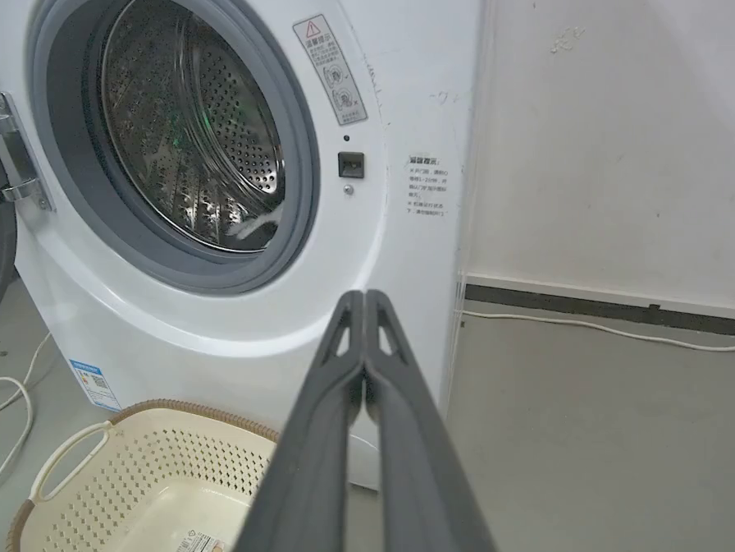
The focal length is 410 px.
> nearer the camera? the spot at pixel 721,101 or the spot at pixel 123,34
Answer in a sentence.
The spot at pixel 721,101 and the spot at pixel 123,34 differ in depth, and the closer of them is the spot at pixel 123,34.
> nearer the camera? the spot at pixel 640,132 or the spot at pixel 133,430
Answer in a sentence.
The spot at pixel 640,132 and the spot at pixel 133,430 differ in depth, and the closer of them is the spot at pixel 133,430.
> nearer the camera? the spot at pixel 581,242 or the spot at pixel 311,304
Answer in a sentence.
The spot at pixel 581,242 and the spot at pixel 311,304 differ in depth, and the closer of them is the spot at pixel 311,304.
